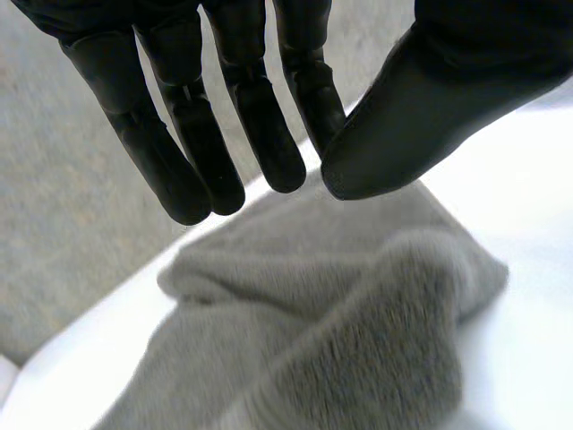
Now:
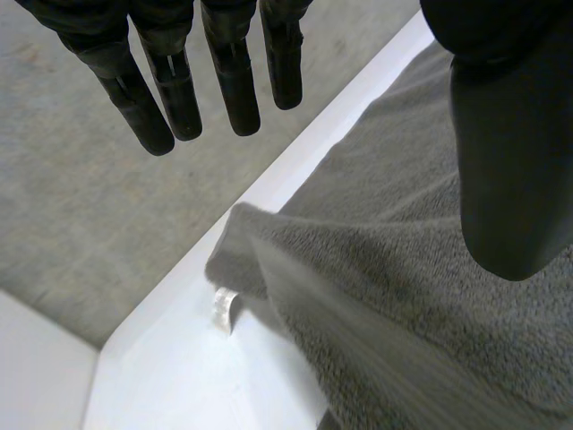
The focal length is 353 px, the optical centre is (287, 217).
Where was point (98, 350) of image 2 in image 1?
[18, 368]
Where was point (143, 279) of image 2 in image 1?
[80, 299]
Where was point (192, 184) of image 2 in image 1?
[143, 212]
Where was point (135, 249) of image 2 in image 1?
[76, 269]
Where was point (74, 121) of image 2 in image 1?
[33, 139]
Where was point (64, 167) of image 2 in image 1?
[15, 182]
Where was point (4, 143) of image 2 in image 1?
out of view
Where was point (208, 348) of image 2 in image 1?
[116, 390]
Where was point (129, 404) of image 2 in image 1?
out of view
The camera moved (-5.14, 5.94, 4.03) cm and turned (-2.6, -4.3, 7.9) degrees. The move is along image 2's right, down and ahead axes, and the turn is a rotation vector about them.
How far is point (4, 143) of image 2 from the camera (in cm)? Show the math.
Same point in image 1: out of view, so can't triangulate
Depth: about 56.1 cm
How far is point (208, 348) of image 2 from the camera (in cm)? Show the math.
Same point in image 1: (116, 390)
Lens distortion: small
With the camera's turn undone = (116, 390) rotated by (2.6, 4.3, -7.9) degrees = (173, 385)
Shift in y = 385 - 348 = 37 px
Pixels from centre = 385 - 217 = 168 px
Depth = (focal length * move down - pixels from centre * move ahead) / shift = (353 * 5.94 - 168 * 4.03) / 37 = (2096.82 - 677.04) / 37 = 1419.78 / 37 = 38.4 cm
